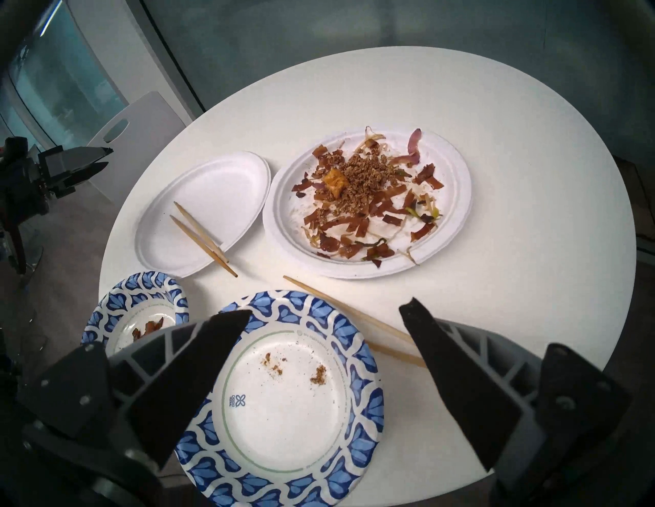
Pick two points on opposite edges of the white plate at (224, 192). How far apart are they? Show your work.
True span ≈ 24.0 cm
Opposite edges: (144, 265), (262, 159)
Span in pixels = √((262 − 144)² + (265 − 159)²) = 159 px
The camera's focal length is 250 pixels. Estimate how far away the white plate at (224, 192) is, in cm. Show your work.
Distance from the camera = focal length × true span ÷ span in pixels = 250 × 24.0 ÷ 159 = 37.7 cm
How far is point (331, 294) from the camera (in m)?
0.258
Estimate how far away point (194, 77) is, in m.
1.015
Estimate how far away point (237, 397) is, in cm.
22.3
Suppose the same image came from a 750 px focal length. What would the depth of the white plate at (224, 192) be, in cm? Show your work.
Distance from the camera = focal length × true span ÷ span in pixels = 750 × 24.0 ÷ 159 = 113.2 cm
